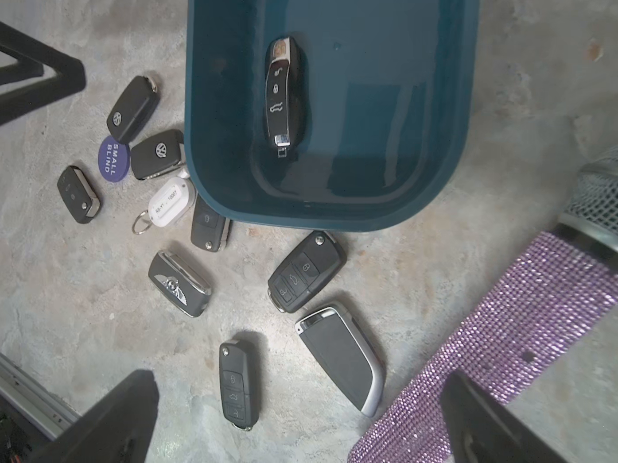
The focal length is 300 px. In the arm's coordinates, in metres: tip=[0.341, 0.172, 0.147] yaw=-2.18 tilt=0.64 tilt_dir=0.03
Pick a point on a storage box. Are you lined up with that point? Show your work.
Storage box: at (388, 70)
Spot straight below the gripper: (374, 291)
Error right in the image ~ 0.013 m
Error up in the image ~ 0.148 m
Image right, in the arm's axes = (cos(yaw), sin(yaw)) = (cos(-2.18), sin(-2.18)) = (-0.572, -0.820)
Image up, in the arm's axes = (-sin(yaw), cos(yaw)) = (0.820, -0.572)
Move = error right * image right + error up * image up = 0.013 * (-0.572, -0.820) + 0.148 * (0.820, -0.572) = (0.114, -0.095) m
Goal = tip + move = (0.341, 0.172) + (0.114, -0.095) = (0.455, 0.077) m
Length of the move = sqrt(0.114**2 + (-0.095)**2) = 0.148 m
Lined up (within 0.02 m)? 0.148 >= 0.02, so no
